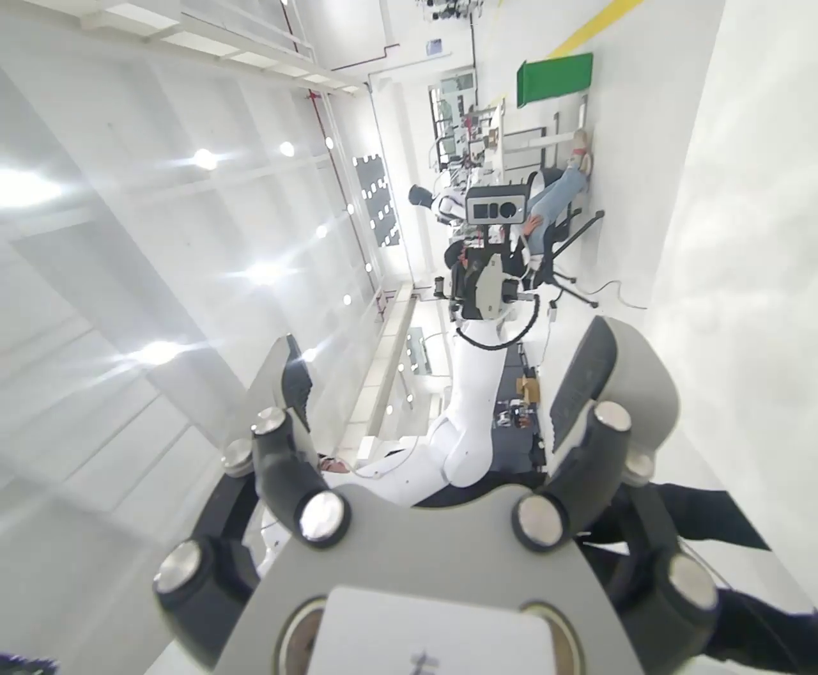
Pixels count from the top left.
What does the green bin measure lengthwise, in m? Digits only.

0.50

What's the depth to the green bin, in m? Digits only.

1.92

